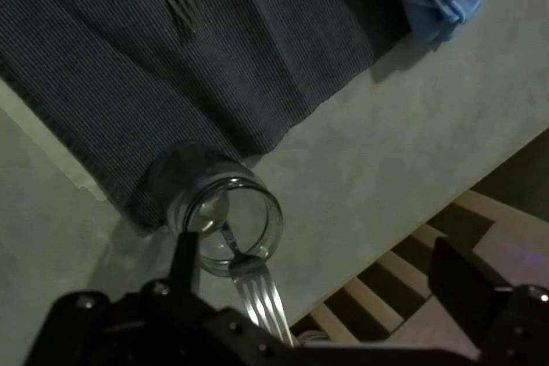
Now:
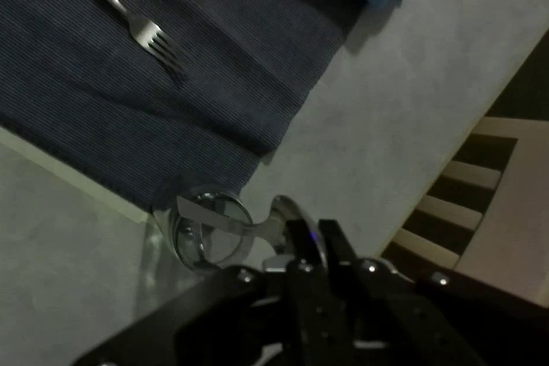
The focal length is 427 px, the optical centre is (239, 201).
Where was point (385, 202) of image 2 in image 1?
[352, 246]
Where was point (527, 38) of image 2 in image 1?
[531, 127]
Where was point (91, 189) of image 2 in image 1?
[33, 129]
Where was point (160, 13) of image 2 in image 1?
out of view
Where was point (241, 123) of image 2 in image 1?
[238, 113]
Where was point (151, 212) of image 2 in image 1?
[101, 180]
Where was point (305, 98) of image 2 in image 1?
[312, 109]
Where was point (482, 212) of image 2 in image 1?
hidden
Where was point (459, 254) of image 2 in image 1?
[404, 320]
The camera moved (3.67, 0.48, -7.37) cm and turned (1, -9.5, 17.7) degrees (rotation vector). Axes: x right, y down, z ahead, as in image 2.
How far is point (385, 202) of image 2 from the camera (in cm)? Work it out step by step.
Match in image 1: (352, 246)
Lens distortion: small
With the camera's turn undone = (352, 246) rotated by (-1, 9.5, -17.7) degrees = (441, 206)
Parallax in x = 441 - 385 = 56 px
Pixels from centre = 441 - 239 = 202 px
Depth = (focal length · move right - pixels from centre · move ahead) / parallax = (427 · 3.67 - 202 · (-7.37)) / 56 = (1567.09 - (-1488.74)) / 56 = 3055.83 / 56 = 54.6 cm
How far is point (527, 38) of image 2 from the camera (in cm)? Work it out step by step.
Match in image 1: (531, 127)
Lens distortion: small
With the camera's turn undone = (531, 127) rotated by (-1, 9.5, -17.7) degrees = (604, 17)
Parallax in x = 604 - 527 = 77 px
Pixels from centre = 604 - 239 = 365 px
Depth = (focal length · move right - pixels from centre · move ahead) / parallax = (427 · 3.67 - 365 · (-7.37)) / 77 = (1567.09 - (-2690.05)) / 77 = 4257.14 / 77 = 55.3 cm
